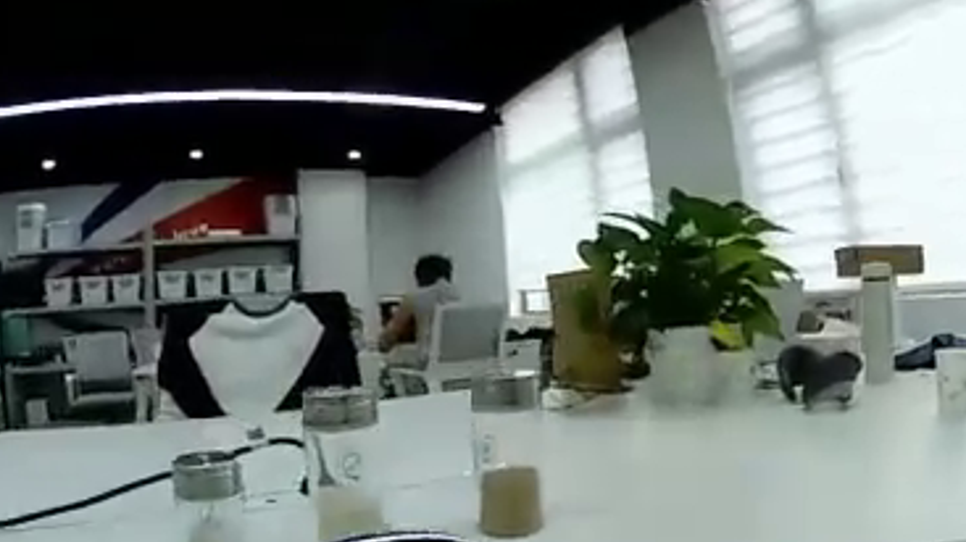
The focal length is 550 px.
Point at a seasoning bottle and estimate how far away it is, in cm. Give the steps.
Location: (501, 398)
Opposite edges: (475, 454), (541, 453)
Size in pixels = √((541 - 475)² + (454 - 453)²) = 66 px
Actual size ≈ 4.9 cm
Distance = focal length · actual size / size in pixels = 550 · 4.9 / 66 = 40.8 cm
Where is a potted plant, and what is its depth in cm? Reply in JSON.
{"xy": [688, 280], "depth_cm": 80.7}
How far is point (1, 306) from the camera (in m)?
2.92
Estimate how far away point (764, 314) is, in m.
0.83
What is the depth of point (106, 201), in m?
4.80
